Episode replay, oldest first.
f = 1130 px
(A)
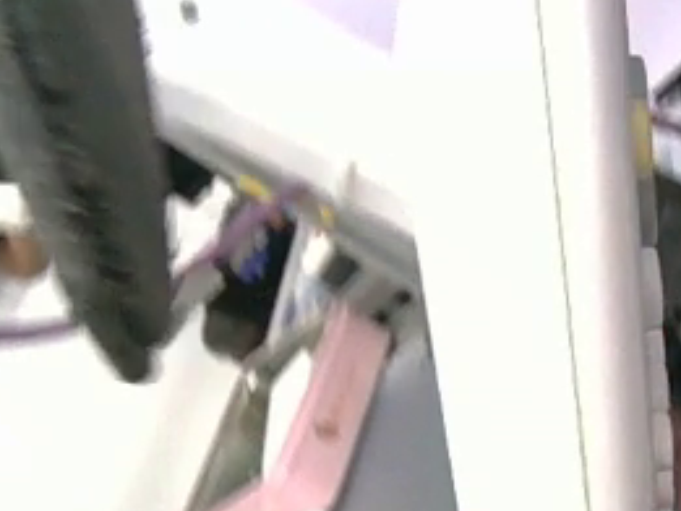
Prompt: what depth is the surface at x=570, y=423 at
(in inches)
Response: 4.1in

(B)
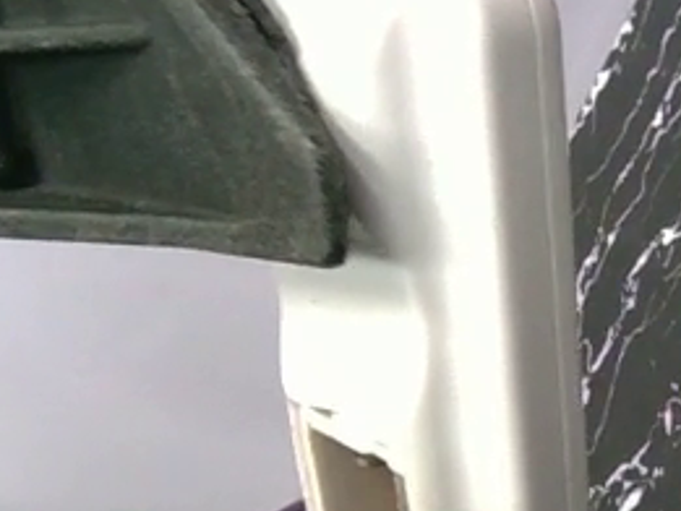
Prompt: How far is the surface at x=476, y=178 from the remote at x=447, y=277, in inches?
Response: 0.5in

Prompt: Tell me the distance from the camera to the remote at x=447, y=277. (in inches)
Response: 4.9in

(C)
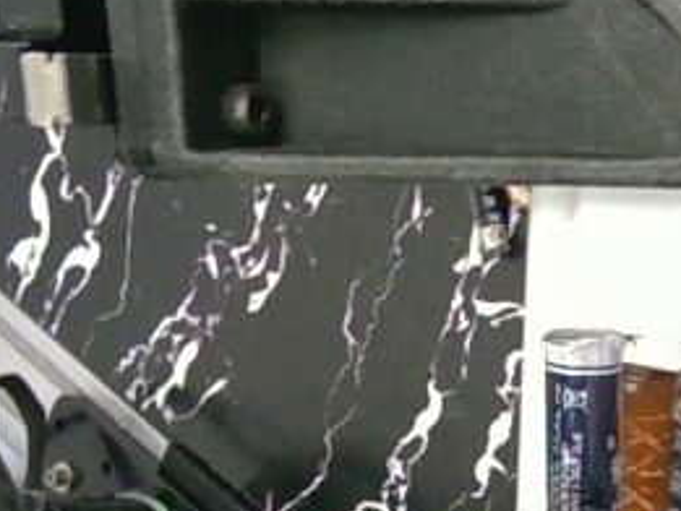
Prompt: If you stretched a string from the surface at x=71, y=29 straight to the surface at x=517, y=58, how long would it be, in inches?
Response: 2.3in

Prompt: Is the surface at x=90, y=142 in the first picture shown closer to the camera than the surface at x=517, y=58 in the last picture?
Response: Yes

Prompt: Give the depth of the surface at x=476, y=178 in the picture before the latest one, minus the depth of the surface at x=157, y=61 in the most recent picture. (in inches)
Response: -1.5in

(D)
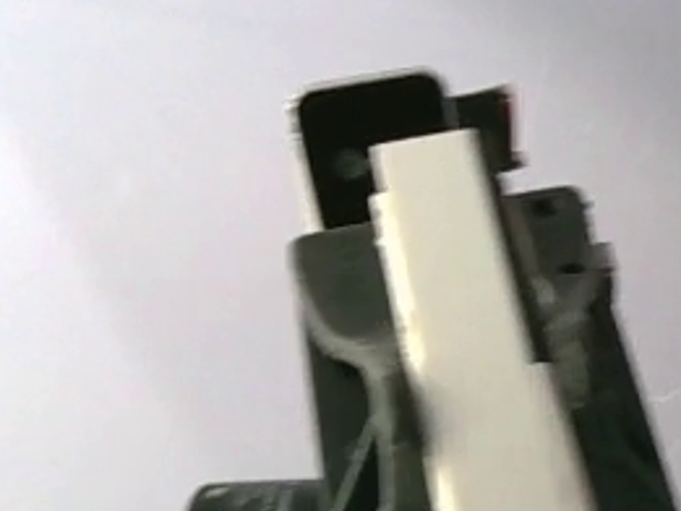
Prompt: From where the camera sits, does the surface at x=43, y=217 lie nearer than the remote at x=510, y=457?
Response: No

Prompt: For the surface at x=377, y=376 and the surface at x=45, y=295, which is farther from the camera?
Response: The surface at x=45, y=295

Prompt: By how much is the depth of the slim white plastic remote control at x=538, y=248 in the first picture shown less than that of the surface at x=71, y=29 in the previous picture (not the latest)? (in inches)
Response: 2.6in

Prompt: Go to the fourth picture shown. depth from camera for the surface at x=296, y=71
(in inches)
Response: 30.6in

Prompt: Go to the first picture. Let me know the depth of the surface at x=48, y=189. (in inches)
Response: 3.9in

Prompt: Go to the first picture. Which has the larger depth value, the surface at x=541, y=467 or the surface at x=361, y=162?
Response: The surface at x=361, y=162

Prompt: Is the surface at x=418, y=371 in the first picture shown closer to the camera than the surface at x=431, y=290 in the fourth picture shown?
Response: No

